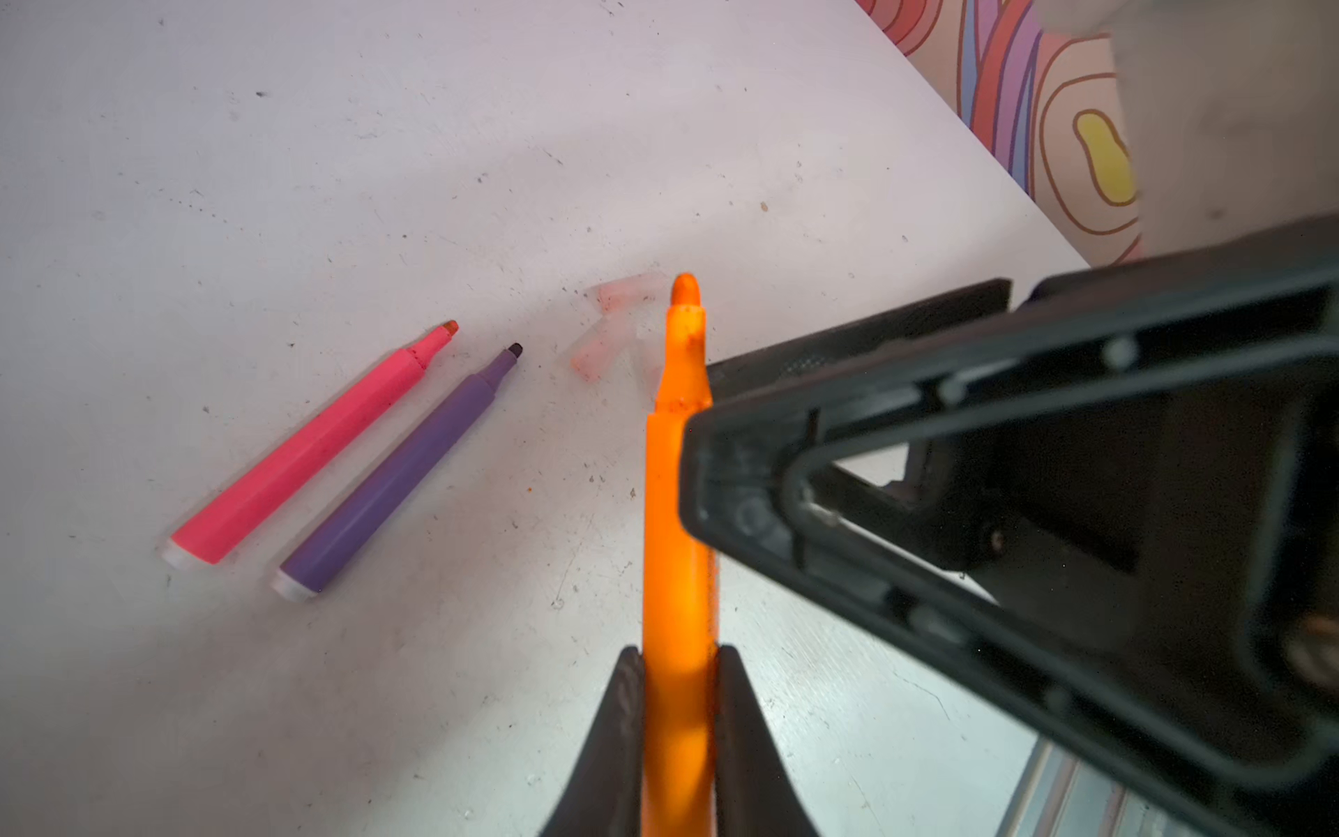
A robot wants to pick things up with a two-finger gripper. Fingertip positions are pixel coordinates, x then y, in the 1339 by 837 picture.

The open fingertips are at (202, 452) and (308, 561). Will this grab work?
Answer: No

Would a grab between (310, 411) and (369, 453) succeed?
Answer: Yes

